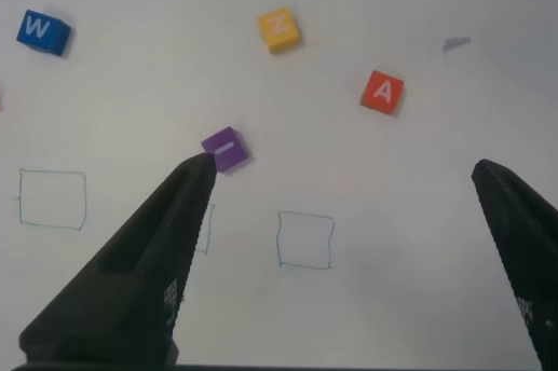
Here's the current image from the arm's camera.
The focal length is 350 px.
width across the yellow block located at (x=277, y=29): 0.033 m
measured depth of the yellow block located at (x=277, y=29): 0.310 m
